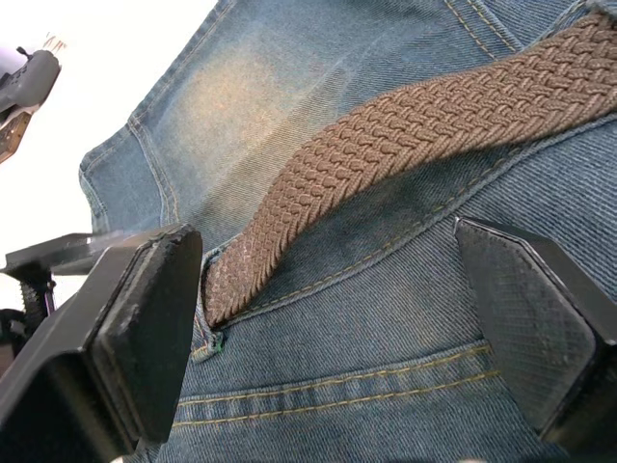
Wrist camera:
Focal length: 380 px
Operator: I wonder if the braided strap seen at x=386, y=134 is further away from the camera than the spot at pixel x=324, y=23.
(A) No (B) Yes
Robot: A
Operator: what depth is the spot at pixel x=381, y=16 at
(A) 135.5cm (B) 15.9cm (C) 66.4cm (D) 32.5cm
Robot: B
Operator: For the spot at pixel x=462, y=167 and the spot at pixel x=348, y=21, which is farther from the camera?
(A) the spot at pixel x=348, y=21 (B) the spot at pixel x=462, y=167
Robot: A
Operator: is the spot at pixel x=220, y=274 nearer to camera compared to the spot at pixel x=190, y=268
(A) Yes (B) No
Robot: B
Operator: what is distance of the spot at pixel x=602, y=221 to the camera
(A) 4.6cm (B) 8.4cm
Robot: B
